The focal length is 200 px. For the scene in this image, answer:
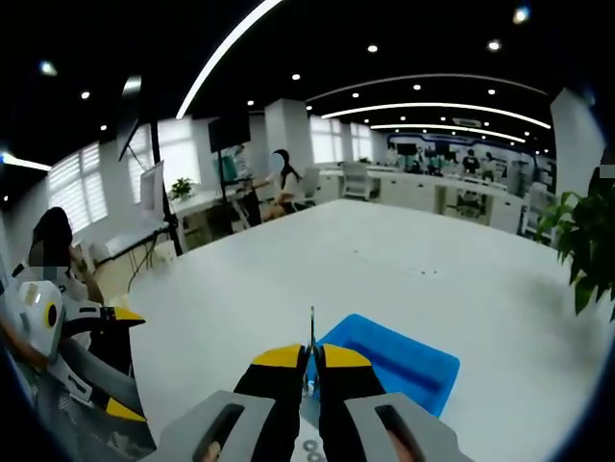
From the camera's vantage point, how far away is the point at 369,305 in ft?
1.14

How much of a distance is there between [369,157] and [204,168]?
461.2 centimetres

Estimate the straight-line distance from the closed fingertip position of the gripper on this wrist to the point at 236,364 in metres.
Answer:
0.20

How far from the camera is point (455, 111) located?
130.32 inches

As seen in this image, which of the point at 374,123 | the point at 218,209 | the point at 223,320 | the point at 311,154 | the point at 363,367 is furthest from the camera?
the point at 374,123

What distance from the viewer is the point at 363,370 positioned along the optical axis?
72 millimetres

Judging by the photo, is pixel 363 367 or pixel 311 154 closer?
pixel 363 367

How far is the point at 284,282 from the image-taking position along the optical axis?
0.44 metres

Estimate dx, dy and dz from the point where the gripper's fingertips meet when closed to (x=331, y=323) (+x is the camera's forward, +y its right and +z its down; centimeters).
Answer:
(19.2, 3.1, 6.6)

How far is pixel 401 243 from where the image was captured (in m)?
0.57

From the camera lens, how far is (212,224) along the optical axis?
98.60 inches

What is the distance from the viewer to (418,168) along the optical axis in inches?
180.90

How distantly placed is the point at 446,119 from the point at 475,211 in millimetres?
2757

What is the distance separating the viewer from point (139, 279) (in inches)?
19.02

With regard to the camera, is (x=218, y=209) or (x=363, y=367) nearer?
(x=363, y=367)

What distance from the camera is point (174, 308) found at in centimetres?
36.4

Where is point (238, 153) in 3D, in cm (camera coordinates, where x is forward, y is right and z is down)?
(220.1, -87.1, -113.9)

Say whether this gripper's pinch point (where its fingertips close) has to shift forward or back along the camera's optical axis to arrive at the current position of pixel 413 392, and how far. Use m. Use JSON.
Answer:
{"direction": "forward", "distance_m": 0.054}

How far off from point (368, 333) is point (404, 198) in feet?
8.35

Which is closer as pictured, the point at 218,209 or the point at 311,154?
the point at 218,209

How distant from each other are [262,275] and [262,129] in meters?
4.95

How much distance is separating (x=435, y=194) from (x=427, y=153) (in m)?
3.27

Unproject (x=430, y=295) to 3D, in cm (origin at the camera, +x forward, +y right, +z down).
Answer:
(34.7, 23.9, 9.6)

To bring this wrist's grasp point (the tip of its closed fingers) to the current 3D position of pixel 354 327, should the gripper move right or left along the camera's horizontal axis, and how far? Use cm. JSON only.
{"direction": "right", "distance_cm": 5.7}

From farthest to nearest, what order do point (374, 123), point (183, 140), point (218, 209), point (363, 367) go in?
point (374, 123) > point (183, 140) > point (218, 209) > point (363, 367)

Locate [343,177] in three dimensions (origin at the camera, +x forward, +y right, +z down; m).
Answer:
(3.025, 0.526, -1.077)

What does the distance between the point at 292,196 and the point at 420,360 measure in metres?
2.18
